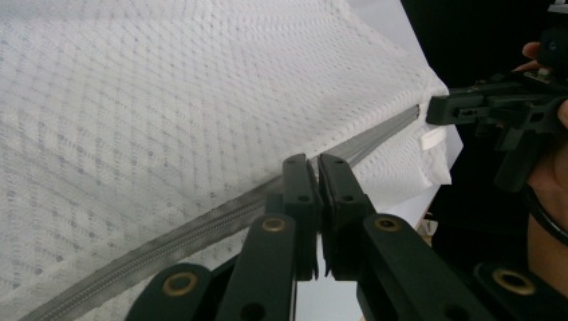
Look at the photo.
I'd like the distance from the camera to the point at 98,115.
roughly 0.121 metres
Has the point at 208,150 got more than 0.06 metres of space between it and the camera?
yep
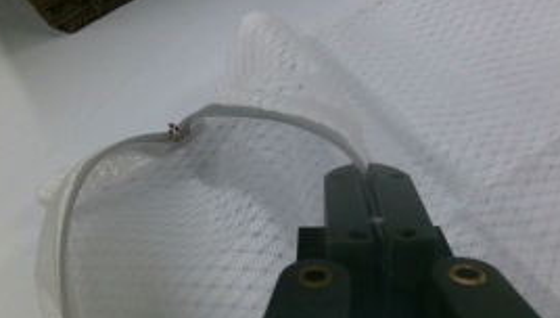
I'd like the distance from the camera to the point at 224,32.
roughly 0.282 metres
Has the point at 128,302 got more than 0.4 metres of space between it and the camera?
nope
